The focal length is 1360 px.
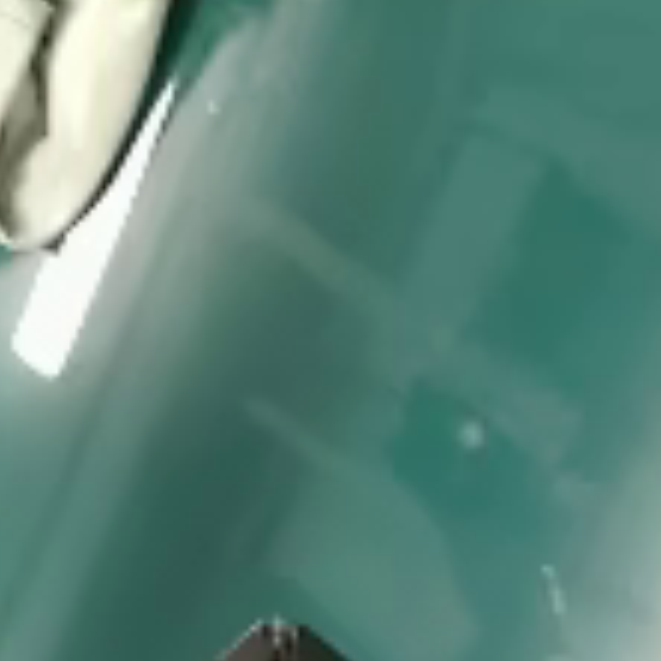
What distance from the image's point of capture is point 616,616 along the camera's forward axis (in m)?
0.410

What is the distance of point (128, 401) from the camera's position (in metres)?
0.544

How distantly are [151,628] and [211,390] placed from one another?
97 mm

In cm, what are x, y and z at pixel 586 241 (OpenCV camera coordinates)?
(7.8, -2.7, 43.1)

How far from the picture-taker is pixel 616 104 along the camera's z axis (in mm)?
430

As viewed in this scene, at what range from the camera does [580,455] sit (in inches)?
16.68

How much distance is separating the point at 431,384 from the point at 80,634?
19.5cm

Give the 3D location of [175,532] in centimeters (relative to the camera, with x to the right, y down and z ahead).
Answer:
(-6.0, 7.8, 52.2)

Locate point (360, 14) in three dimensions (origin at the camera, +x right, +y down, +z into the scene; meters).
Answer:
(0.010, -0.110, 0.494)

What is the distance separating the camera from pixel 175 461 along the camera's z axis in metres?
0.526

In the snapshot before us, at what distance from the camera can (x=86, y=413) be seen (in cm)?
55.8

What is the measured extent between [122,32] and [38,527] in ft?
0.676

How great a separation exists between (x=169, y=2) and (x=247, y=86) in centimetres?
4.7

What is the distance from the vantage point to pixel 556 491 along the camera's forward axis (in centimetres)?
42.7

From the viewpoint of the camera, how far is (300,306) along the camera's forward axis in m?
0.496

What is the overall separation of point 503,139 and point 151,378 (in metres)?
0.171

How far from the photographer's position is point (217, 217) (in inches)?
20.65

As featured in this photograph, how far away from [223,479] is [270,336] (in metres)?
0.057
